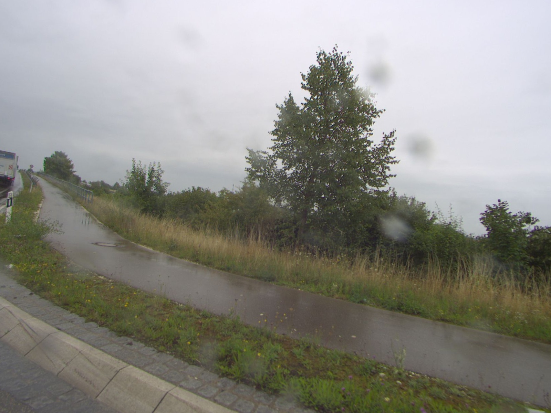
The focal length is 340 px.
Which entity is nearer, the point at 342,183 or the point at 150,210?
the point at 342,183

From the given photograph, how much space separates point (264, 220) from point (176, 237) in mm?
4916

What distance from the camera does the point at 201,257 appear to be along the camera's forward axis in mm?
8285

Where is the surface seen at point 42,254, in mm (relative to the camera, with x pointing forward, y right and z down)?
(6438, -4480, 886)

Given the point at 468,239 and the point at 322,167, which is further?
the point at 468,239

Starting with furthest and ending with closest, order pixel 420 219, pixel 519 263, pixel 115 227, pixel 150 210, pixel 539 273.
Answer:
pixel 150 210 > pixel 115 227 > pixel 420 219 > pixel 539 273 > pixel 519 263

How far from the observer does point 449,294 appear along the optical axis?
23.0 feet

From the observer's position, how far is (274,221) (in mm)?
14231

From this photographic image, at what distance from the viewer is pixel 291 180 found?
12089 millimetres

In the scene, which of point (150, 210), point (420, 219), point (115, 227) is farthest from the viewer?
point (150, 210)

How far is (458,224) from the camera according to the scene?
10.8 meters

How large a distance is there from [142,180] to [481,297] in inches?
813

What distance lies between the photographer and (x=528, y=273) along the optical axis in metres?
9.45

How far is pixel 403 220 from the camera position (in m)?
12.4

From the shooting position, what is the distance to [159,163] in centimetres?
2295

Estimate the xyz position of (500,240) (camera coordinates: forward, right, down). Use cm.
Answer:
(1004, 659, 97)

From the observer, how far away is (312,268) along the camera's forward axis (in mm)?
7991

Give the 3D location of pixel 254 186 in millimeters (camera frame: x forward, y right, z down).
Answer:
(17406, -1079, -990)

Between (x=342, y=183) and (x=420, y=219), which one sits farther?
(x=420, y=219)

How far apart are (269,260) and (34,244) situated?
199 inches

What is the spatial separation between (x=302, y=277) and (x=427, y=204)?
739 centimetres

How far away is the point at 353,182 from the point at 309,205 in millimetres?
1419

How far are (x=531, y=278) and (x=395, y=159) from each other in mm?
4891
